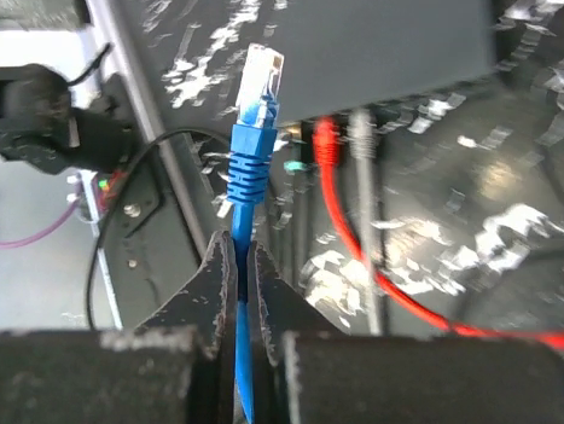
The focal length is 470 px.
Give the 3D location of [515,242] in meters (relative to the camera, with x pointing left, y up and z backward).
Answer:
(-0.130, -0.017, -0.273)

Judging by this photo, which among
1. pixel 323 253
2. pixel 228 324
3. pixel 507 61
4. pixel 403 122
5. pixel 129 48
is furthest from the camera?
pixel 129 48

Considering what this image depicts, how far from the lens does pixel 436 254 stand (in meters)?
0.299

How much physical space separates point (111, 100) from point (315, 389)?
1.841ft

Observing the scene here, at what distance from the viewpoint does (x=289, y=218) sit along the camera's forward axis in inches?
14.59

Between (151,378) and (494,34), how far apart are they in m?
0.322

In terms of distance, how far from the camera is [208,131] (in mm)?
433

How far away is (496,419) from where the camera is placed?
0.032 metres

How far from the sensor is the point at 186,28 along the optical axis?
48.5 cm

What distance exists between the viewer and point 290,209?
37.1 cm

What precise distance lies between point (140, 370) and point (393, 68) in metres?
0.303

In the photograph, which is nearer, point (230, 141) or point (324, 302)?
point (324, 302)

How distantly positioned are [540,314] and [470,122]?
0.384ft

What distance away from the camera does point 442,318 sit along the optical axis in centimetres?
29.1

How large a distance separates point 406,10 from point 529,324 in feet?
0.662

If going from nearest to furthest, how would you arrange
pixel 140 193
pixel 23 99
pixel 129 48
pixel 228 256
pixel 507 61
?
pixel 228 256
pixel 507 61
pixel 23 99
pixel 140 193
pixel 129 48

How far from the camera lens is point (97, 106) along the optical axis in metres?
0.554

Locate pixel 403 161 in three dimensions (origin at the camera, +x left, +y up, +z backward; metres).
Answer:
(-0.081, 0.034, -0.320)

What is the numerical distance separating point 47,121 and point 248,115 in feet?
1.121

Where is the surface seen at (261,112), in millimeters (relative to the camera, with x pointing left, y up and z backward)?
(5, 26, -123)

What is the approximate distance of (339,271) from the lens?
33.7 cm

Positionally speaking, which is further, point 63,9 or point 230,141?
point 230,141

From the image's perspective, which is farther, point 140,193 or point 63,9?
point 140,193
